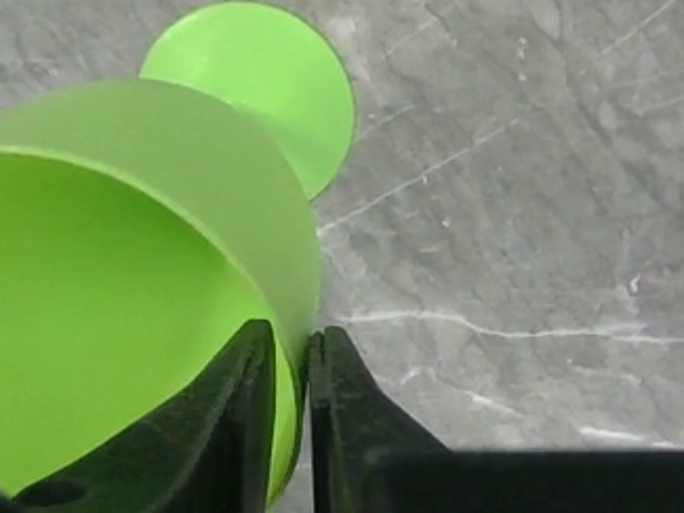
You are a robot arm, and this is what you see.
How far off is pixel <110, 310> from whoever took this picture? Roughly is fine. about 0.19 metres
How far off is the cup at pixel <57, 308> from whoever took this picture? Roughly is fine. about 0.18 metres
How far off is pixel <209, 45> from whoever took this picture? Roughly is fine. about 0.27 metres
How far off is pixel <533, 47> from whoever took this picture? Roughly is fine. about 0.26 metres
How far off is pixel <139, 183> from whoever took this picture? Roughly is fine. about 0.11 metres
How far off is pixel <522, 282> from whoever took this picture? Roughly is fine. about 0.30 metres
